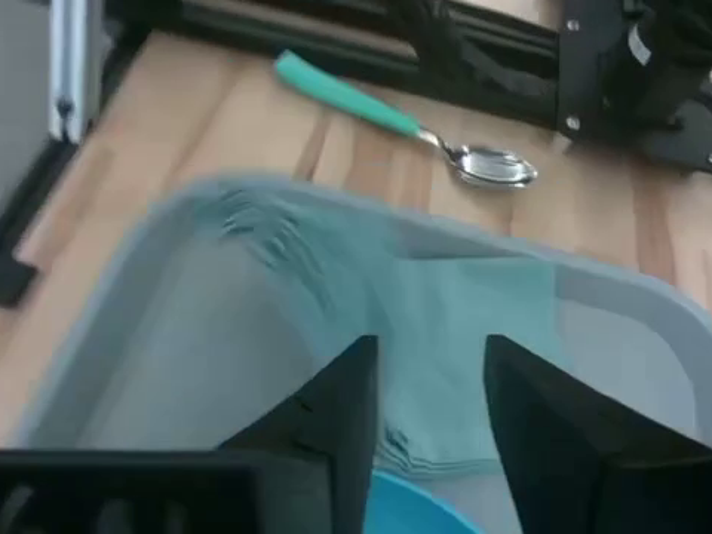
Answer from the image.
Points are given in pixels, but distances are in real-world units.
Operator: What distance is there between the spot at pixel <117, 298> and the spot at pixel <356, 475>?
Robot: Around 21.6cm.
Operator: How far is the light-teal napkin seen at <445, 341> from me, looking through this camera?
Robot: Around 26.8cm.
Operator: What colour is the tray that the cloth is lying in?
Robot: The tray is grey.
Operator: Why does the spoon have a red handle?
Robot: Its handle is green, not red
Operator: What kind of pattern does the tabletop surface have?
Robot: Wood grain with darker streaks
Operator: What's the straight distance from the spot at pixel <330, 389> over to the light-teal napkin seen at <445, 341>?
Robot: Around 20.1cm.
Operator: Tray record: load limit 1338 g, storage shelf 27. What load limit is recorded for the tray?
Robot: The tray's recorded load limit is 1338 g.
